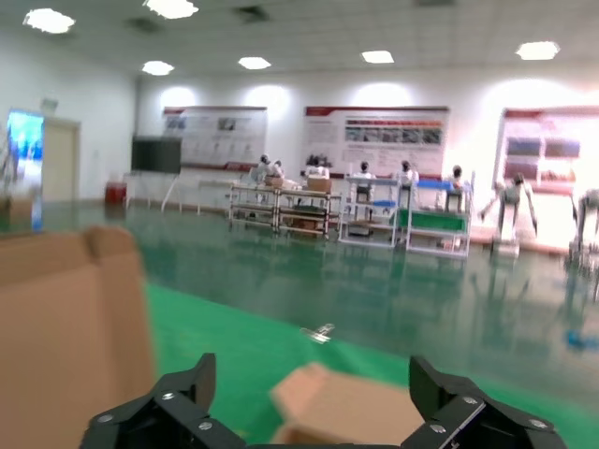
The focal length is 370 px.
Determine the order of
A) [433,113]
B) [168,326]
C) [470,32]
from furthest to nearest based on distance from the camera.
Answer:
[433,113]
[470,32]
[168,326]

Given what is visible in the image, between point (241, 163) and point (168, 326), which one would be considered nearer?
point (168, 326)

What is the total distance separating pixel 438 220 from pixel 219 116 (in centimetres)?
421.0

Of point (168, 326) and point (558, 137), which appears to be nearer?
point (168, 326)

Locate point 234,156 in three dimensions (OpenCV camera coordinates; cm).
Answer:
(-120.0, -124.8, 659.2)

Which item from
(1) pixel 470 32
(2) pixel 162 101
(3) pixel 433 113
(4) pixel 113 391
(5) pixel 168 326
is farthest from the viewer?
(2) pixel 162 101

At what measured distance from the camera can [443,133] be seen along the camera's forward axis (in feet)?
18.312

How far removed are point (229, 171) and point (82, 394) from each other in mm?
6453

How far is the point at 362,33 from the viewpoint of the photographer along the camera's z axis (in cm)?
478.6

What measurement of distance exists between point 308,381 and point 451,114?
5.806m

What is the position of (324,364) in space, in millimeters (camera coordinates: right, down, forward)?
(45, 269, 712)

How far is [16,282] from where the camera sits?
0.326m

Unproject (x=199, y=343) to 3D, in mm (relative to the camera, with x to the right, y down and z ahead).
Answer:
(-205, 238, 741)

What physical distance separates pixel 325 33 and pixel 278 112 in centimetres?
182.3

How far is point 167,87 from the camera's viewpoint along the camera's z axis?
7008 millimetres

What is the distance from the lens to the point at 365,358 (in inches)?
29.32

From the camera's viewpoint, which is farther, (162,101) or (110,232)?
(162,101)

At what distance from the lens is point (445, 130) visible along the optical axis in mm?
5570

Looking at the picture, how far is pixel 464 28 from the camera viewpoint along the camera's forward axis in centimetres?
444.7

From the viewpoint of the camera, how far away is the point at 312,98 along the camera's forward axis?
6252 mm

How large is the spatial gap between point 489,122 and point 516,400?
5603 mm

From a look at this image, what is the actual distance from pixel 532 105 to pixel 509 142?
590 mm

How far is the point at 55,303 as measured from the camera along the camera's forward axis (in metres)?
0.355
